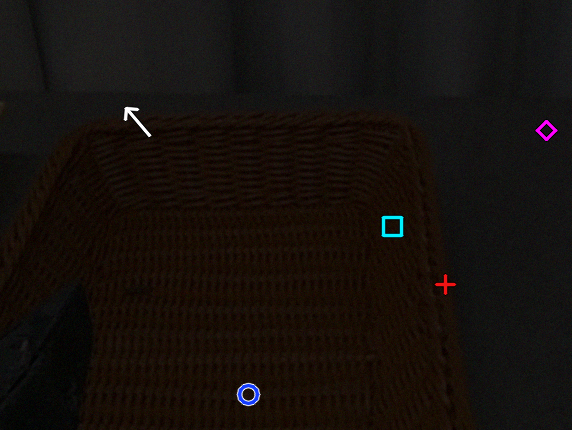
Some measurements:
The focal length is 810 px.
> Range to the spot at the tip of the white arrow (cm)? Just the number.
71.9
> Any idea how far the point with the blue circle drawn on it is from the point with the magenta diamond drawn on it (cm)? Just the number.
36.8
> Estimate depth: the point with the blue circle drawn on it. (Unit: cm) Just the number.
43.4
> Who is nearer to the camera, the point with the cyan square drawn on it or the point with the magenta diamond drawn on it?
point with the cyan square drawn on it
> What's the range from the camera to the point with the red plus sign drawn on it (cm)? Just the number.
41.5
